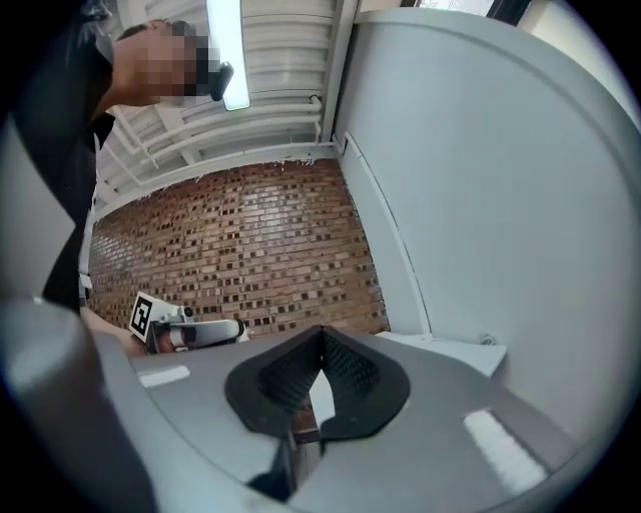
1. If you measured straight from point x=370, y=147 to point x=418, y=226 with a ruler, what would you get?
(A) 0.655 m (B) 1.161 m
(A)
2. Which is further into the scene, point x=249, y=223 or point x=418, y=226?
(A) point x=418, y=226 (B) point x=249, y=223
(B)
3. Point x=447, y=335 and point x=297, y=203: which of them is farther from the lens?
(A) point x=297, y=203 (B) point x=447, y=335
(A)
